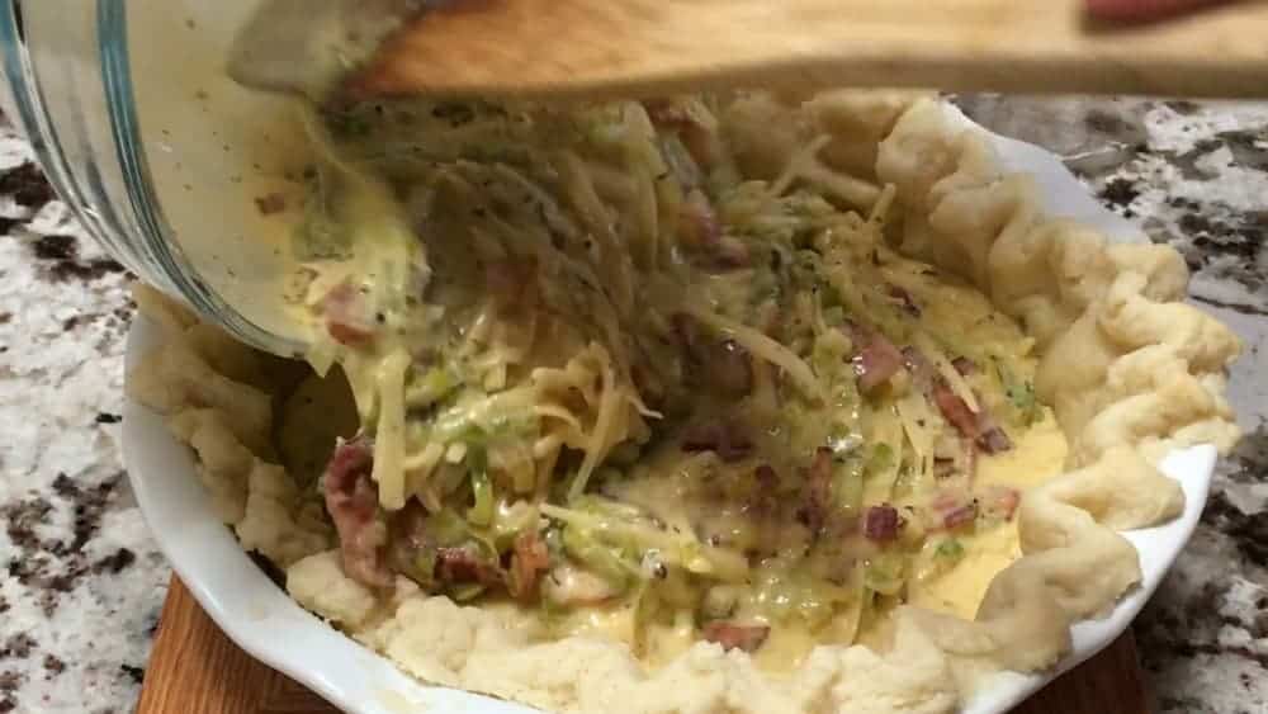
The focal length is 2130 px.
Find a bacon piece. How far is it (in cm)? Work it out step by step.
Location: (356, 512)
Opposite edges: (344, 441), (370, 586)
Apparent span = √((370 − 344)² + (586 − 441)²) = 147 px
Actual span ≈ 3.3 cm
Distance from the camera = focal length × actual span / apparent span = 2130 × 3.3 / 147 = 47.8 cm
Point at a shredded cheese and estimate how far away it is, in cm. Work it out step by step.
Location: (391, 431)
Opposite edges: (389, 510), (393, 351)
Apparent span = √((393 − 389)² + (510 − 351)²) = 159 px
Actual span ≈ 3.6 cm
Distance from the camera = focal length × actual span / apparent span = 2130 × 3.6 / 159 = 48.2 cm
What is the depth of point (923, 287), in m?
0.565
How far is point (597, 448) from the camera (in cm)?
49.9
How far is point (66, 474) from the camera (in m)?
0.563
